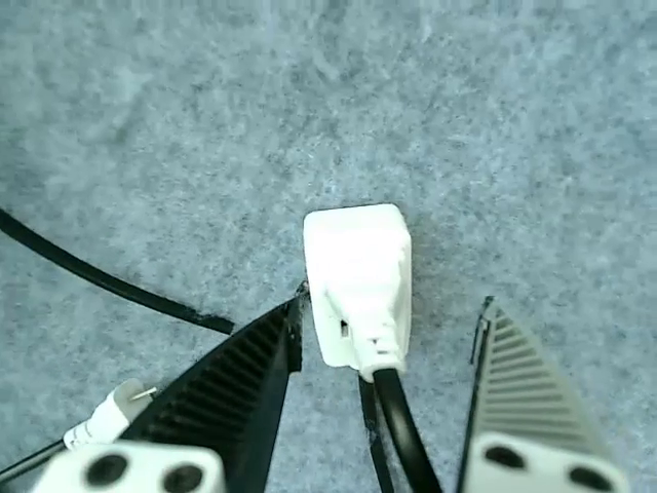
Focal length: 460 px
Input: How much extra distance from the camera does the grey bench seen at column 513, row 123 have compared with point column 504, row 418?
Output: 5.0 centimeters.
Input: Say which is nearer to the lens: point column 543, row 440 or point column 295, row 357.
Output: Point column 543, row 440.
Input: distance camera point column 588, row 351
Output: 16.7 centimeters.
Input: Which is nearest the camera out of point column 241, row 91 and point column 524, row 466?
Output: Point column 524, row 466.
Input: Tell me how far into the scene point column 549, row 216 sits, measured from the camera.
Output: 14.5 centimeters.
